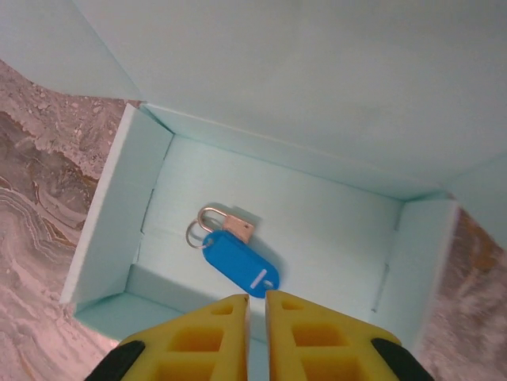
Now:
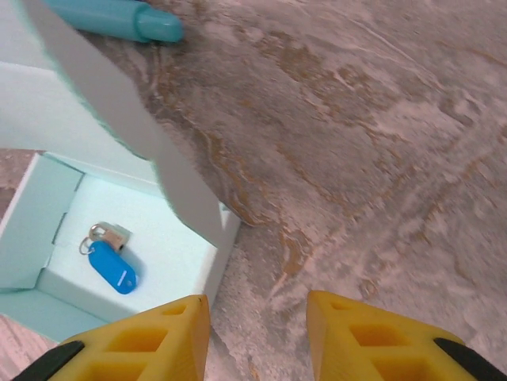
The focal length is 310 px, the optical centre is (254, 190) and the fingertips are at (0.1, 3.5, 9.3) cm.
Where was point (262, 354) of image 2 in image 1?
[452, 365]
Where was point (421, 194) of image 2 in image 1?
out of view
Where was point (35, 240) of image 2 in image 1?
[124, 228]
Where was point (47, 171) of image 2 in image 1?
[141, 131]
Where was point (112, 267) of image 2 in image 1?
[242, 265]
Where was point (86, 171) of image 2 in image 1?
[179, 131]
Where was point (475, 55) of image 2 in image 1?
out of view
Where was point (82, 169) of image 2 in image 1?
[175, 127]
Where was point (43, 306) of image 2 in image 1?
[143, 315]
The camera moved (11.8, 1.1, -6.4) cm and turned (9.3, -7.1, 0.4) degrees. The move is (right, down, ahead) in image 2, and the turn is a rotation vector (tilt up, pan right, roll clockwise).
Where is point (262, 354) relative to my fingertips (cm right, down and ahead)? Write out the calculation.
Same point in image 1: (452, 365)
Lens distortion: small
Without the rotation = (452, 365) rotated by (-9.3, 7.1, -0.4) degrees = (543, 461)
Shift in x = 543 - 262 = 281 px
Pixels from centre = 543 - 254 = 289 px
Depth = (focal length × move right - pixels from centre × move ahead) / shift = (310 × 11.8 - 289 × (-6.4)) / 281 = (3658 - (-1849.6)) / 281 = 5507.6 / 281 = 19.6 cm
Right of the camera = (x - centre x) × depth / focal length = (262 - 254) × 19.6 / 310 = 0.5 cm
Down from the camera = (y - centre y) × depth / focal length = (354 - 190) × 19.6 / 310 = 10.4 cm
Offset = (right, down, depth) - fingertips = (0.5, 10.4, 19.6) - (0.1, 3.5, 9.3) = (0.4, 6.9, 10.3) cm
Between the fingers? no
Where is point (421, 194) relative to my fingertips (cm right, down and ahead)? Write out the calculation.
Same point in image 1: out of view, so can't triangulate
Depth by eye ≈ 19.8 cm
Right of the camera = (x - centre x) × depth / focal length = (421 - 254) × 19.8 / 310 = 10.7 cm
Down from the camera = (y - centre y) × depth / focal length = (194 - 190) × 19.8 / 310 = 0.3 cm
Offset = (right, down, depth) - fingertips = (10.7, 0.3, 19.8) - (0.1, 3.5, 9.3) = (10.6, -3.2, 10.5) cm
Between the fingers? no
